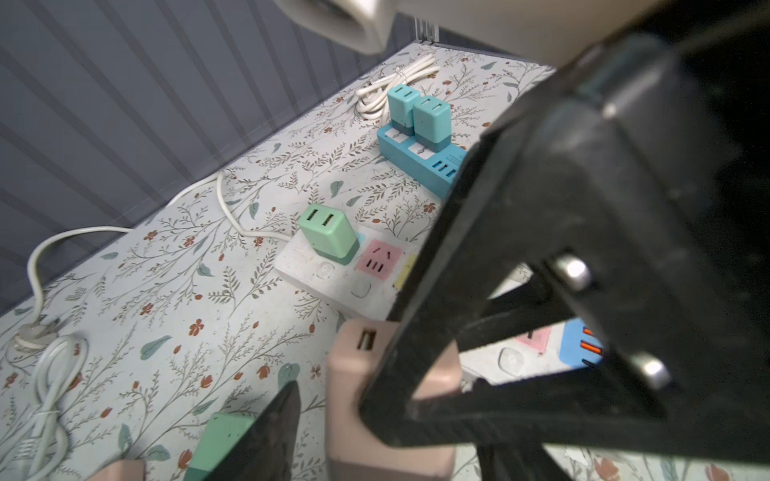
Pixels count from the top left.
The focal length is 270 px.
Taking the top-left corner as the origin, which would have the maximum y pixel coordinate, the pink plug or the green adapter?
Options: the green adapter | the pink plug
the pink plug
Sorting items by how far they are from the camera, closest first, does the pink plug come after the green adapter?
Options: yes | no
no
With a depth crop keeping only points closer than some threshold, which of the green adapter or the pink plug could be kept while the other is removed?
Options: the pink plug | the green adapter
the pink plug
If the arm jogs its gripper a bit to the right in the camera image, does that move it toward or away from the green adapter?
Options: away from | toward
away from
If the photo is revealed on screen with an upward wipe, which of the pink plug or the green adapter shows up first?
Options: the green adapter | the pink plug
the pink plug
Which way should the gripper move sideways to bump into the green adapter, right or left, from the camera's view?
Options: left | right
left
